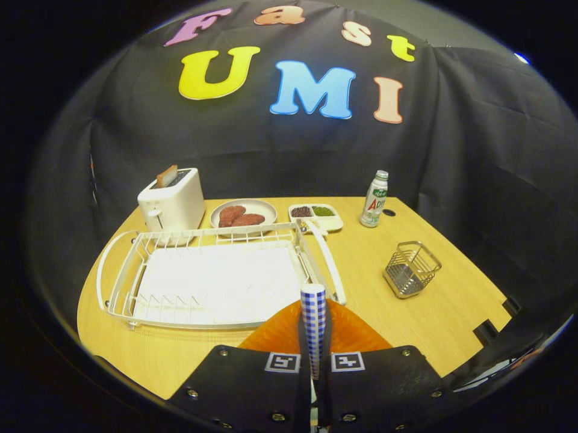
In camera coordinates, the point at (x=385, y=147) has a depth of 81.2 cm.
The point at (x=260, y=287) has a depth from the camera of 36.4 cm.
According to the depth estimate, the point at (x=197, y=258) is 42.3 cm from the camera.
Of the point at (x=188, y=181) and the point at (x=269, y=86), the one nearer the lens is the point at (x=188, y=181).
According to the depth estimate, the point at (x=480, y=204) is 59.0 cm from the camera.
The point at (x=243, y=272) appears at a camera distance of 40.0 cm.
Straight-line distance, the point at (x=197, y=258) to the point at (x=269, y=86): 72.7 cm.
